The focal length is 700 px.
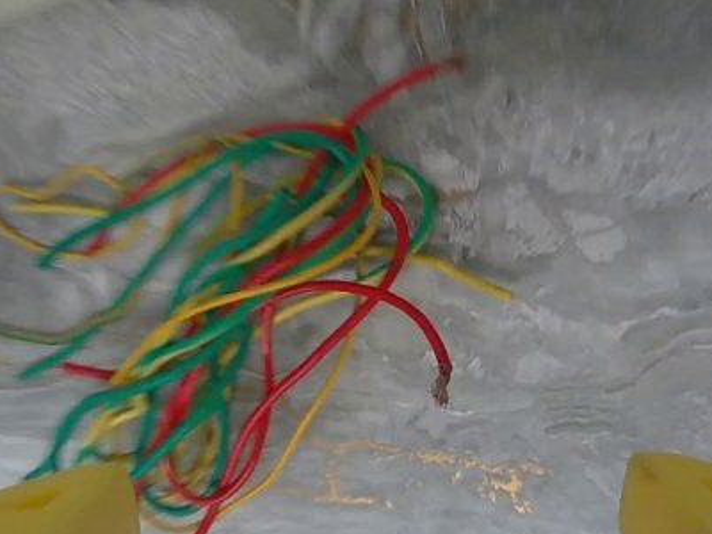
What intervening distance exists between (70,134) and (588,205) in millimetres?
162

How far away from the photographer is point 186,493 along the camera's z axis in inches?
7.63

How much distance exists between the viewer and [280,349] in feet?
0.679

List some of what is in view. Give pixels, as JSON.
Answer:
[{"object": "cables", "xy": [235, 291]}]

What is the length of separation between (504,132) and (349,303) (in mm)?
64

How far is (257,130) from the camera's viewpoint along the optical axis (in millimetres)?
204

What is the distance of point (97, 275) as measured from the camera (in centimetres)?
22.5

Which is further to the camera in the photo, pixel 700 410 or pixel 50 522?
pixel 700 410

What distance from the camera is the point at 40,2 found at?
0.208 metres

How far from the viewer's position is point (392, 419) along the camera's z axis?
198mm

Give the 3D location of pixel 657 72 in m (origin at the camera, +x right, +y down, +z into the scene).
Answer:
(0.076, -0.049, 0.170)

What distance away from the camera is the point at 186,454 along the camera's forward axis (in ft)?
0.675

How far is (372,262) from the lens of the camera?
193 mm

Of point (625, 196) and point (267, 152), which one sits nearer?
point (625, 196)

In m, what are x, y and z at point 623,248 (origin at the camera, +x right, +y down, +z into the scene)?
(0.069, -0.005, 0.176)

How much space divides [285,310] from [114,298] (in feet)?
0.196

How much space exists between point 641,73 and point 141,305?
160 mm

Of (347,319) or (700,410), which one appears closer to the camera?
(700,410)
